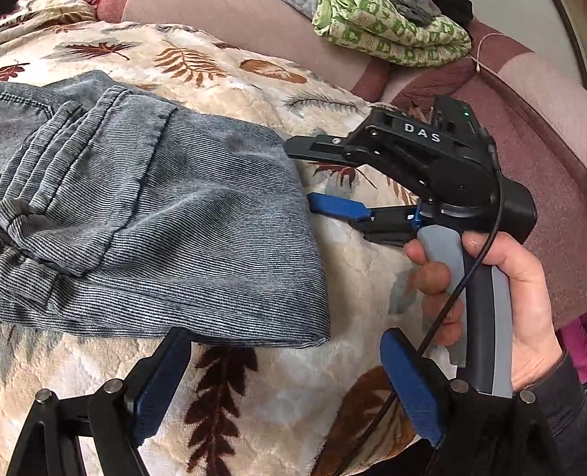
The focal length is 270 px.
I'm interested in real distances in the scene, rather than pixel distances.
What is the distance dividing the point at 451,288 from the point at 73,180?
22.7cm

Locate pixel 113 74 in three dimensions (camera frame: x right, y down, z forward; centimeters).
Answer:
(-20.6, -19.8, 22.0)

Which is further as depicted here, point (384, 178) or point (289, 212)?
point (384, 178)

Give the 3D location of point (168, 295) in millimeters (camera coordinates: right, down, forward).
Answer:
(-57, 26, 112)

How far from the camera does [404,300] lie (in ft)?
0.737

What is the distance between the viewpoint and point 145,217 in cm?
12.6

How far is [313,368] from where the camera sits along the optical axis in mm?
150

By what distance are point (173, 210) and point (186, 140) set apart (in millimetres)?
70

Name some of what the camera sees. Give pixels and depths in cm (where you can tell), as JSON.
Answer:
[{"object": "pants", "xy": [117, 202], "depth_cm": 12.4}, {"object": "pink bed cover", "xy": [240, 4]}, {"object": "blanket", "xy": [276, 377], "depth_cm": 13.6}]

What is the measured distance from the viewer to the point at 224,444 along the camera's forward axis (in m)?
0.103

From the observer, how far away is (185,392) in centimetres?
10.7

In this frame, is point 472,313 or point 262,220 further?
point 262,220

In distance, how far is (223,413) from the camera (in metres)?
0.111

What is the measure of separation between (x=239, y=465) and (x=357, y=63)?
0.782 m

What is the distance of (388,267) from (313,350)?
0.393ft

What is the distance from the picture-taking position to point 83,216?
111mm

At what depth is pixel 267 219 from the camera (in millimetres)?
174
